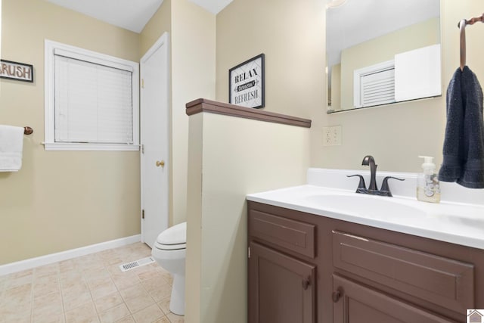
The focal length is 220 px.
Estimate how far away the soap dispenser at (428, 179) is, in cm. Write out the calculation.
Edges: (428, 156), (428, 202)
Physical span ≈ 20.7 cm
Span in pixels = 202 − 156 = 46 px
Distance from the camera = focal length × physical span / span in pixels = 220 × 20.7 / 46 = 99.0 cm
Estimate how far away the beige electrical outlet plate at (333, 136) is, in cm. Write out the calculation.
Edges: (332, 125), (332, 145)
Physical span ≈ 12.6 cm
Span in pixels = 145 − 125 = 20 px
Distance from the camera = focal length × physical span / span in pixels = 220 × 12.6 / 20 = 138.6 cm
